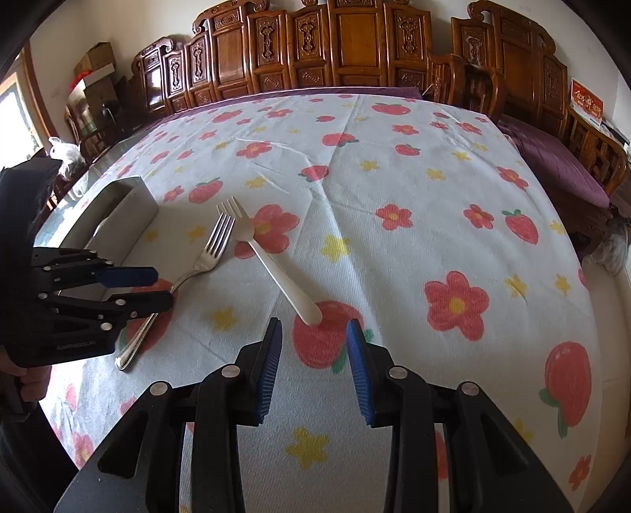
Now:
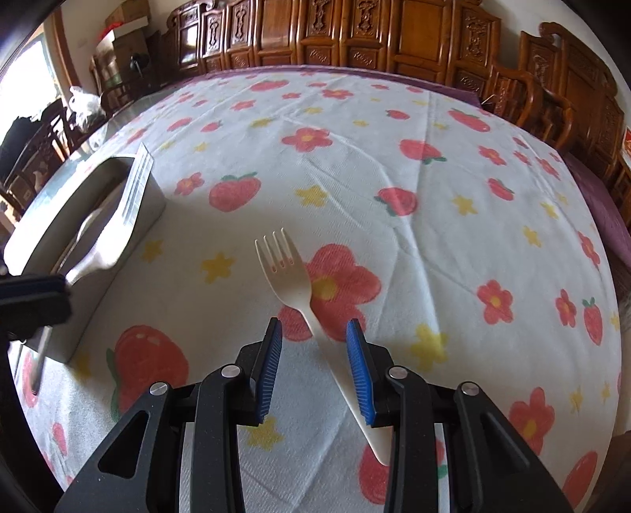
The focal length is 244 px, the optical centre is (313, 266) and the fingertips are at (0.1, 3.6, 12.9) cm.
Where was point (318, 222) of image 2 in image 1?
[259, 196]
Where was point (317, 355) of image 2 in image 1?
[259, 263]
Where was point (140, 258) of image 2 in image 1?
[143, 242]
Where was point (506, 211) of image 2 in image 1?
[409, 163]
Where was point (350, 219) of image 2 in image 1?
[280, 190]
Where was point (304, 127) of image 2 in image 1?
[252, 142]
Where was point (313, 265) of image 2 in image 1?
[256, 218]
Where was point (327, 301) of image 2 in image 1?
[264, 234]
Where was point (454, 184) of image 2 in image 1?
[362, 155]
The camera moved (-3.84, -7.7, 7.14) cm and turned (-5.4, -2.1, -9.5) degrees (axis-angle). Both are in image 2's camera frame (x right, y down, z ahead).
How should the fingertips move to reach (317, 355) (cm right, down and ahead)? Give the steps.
Same point in image 1: (259, 263)
Lens distortion: small
With the camera's turn undone = (259, 263) rotated by (5.4, 2.1, 9.5) degrees = (271, 232)
Disparity in y = 232 - 355 = -123 px
Pixels from centre = 232 - 266 = -34 px
Depth = (focal length × move down - pixels from centre × move ahead) / disparity = (244 × (-7.7) - (-34) × 7.14) / (-123) = (-1878.8 - (-242.76)) / (-123) = -1636.04 / (-123) = 13.3 cm
Right of the camera ≈ 0.2 cm
Down from the camera ≈ 5.1 cm
Offset = (right, down, depth) - fingertips = (0.2, 5.1, 13.3) - (0.1, 3.6, 12.9) = (0.1, 1.5, 0.4) cm
If I closed now, would that point be between the fingertips? maybe
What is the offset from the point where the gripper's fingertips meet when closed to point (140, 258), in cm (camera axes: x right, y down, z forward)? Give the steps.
Same point in image 1: (143, 242)
Lens distortion: too large to triangulate
Depth ≈ 17.3 cm
Right of the camera ≈ -15.1 cm
Down from the camera ≈ -0.7 cm
Offset = (right, down, depth) - fingertips = (-15.1, -0.7, 17.3) - (0.1, 3.6, 12.9) = (-15.2, -4.3, 4.4) cm
If I closed now, would that point be between the fingertips? no
